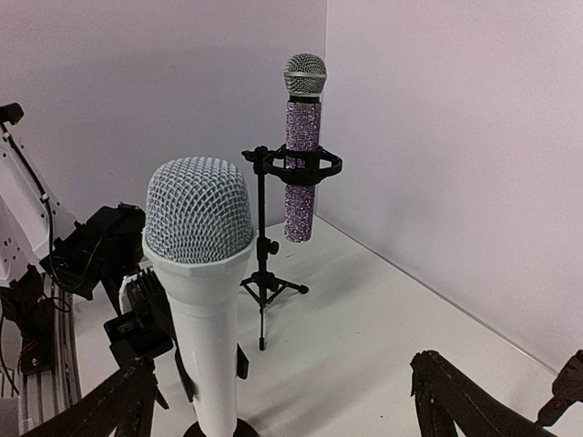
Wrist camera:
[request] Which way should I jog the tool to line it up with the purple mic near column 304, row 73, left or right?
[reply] right
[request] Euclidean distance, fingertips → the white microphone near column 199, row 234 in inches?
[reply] 2.3
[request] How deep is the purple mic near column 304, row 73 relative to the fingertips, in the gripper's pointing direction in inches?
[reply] 11.7
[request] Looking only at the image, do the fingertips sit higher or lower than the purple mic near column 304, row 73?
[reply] lower
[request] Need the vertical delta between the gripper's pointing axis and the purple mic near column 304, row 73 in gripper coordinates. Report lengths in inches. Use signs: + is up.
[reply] 3.5
